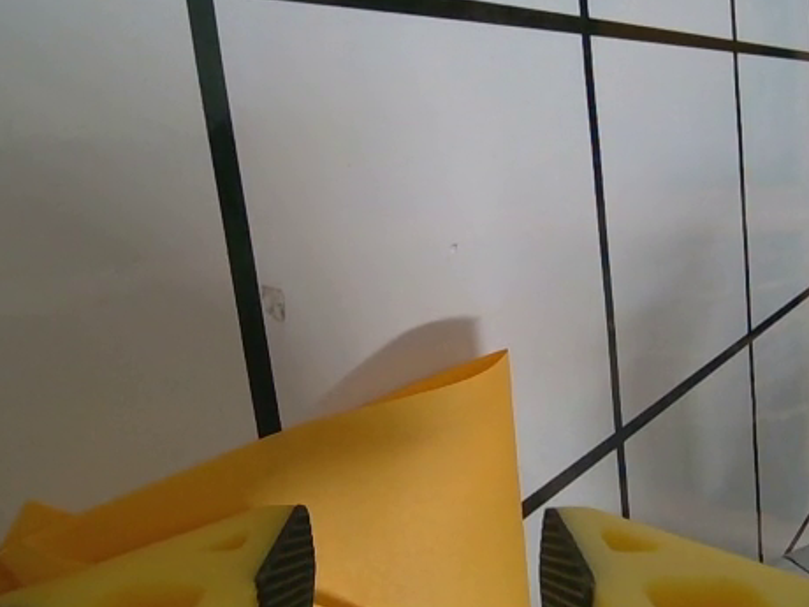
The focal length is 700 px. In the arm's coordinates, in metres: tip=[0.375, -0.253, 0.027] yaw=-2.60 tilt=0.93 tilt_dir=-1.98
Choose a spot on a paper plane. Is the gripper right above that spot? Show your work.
Paper plane: pixel (419, 474)
Where the gripper would land: (342, 511)
Gap right in the picture ≈ 0.017 m
Gap up in the picture ≈ 0.003 m
Picture right, in the arm's axes = (cos(yaw), sin(yaw)) = (cos(-2.60), sin(-2.60)) = (-0.857, -0.516)
Picture up, in the arm's axes = (-sin(yaw), cos(yaw)) = (0.516, -0.857)
Move = gap right × picture right + gap up × picture up = 0.017 × (-0.857, -0.516) + 0.003 × (0.516, -0.857) = (-0.013, -0.011) m
Goal = tip + move = (0.375, -0.253) + (-0.013, -0.011) = (0.362, -0.264) m
Distance to move = √((-0.013)² + (-0.011)²) = 0.017 m
Lined up (within 0.02 m)? 0.017 < 0.02, so yes
